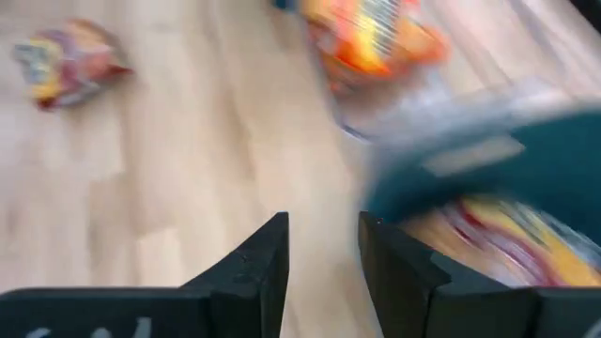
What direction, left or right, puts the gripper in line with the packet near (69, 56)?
left

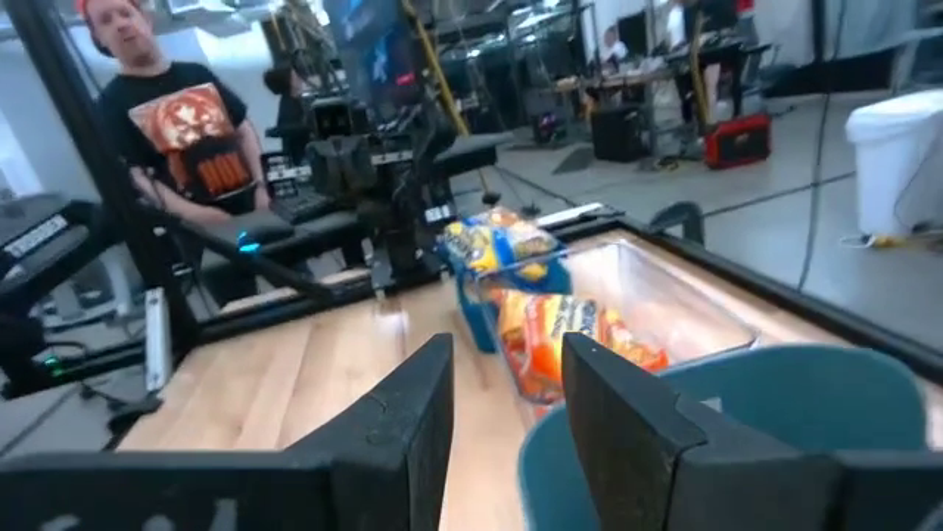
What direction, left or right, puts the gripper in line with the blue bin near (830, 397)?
right

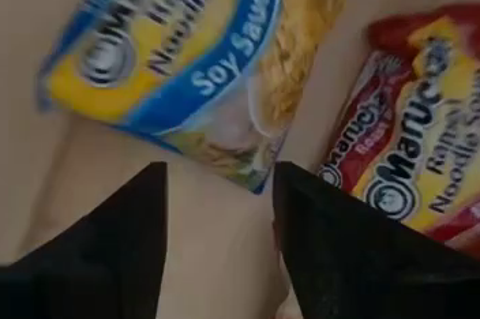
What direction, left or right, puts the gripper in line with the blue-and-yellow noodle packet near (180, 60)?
left

